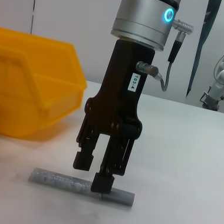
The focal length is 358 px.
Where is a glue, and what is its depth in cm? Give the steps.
Position in the image: (56, 181)
Edges: (30, 174), (133, 200)
Size in the image = sqrt((133 - 30)^2 + (200 - 174)^2) = 106 px
Actual size ≈ 11.3 cm
Distance = focal length * actual size / size in the image = 358 * 11.3 / 106 = 38.2 cm
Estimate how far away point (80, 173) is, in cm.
42.2
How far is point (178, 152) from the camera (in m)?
0.53
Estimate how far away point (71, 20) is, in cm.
86.3
